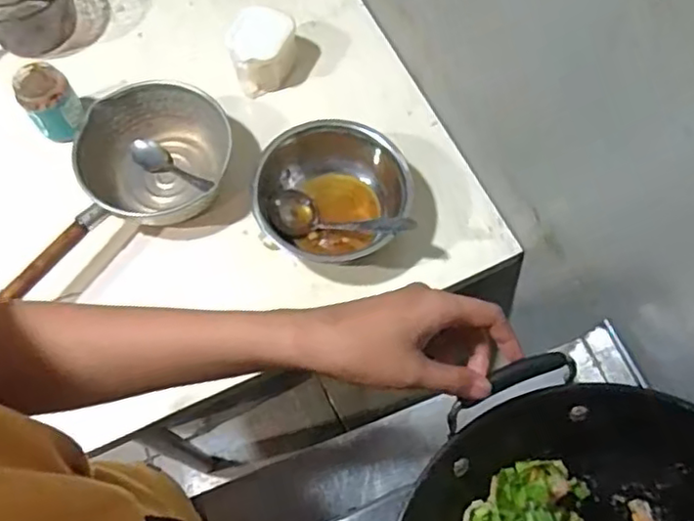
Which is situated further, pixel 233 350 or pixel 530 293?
pixel 530 293

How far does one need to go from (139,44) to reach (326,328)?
70.8 cm

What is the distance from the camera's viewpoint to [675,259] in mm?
556

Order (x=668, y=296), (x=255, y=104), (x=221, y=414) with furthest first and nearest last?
(x=221, y=414)
(x=255, y=104)
(x=668, y=296)

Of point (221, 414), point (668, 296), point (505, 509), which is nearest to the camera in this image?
point (505, 509)

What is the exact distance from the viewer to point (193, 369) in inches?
15.77

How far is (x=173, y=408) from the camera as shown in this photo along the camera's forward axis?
2.323ft

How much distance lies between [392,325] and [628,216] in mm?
325

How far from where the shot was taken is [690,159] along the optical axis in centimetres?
49.9

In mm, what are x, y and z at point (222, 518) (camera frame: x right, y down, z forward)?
(-126, 260, 643)

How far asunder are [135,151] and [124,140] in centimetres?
1.9

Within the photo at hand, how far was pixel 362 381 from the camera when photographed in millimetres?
388

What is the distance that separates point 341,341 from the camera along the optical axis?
0.385 m

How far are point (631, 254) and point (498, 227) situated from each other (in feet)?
0.662

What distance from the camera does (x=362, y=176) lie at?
78.3cm

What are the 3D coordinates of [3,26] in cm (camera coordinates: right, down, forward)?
(-47.0, -32.0, 86.5)

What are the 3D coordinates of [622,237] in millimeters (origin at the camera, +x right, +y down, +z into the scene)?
(264, -23, 611)

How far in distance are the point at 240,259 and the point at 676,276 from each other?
1.605 ft

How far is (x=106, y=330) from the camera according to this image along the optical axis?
391 millimetres

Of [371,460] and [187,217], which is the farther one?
[187,217]

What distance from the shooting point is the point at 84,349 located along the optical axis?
0.391 m

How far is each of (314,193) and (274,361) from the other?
445mm
